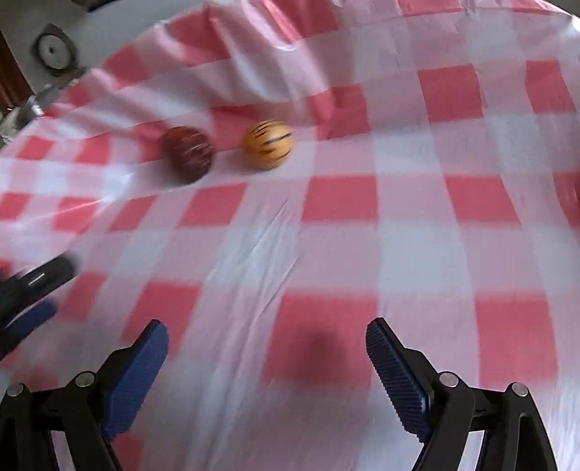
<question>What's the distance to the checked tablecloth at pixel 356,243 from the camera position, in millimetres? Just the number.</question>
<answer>172</answer>
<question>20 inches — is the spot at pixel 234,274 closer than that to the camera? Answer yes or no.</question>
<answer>Yes.</answer>
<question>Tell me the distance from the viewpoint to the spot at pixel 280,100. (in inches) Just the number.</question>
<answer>9.5</answer>
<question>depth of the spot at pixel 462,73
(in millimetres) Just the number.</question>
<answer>178</answer>
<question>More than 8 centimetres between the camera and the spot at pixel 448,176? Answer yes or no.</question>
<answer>Yes.</answer>
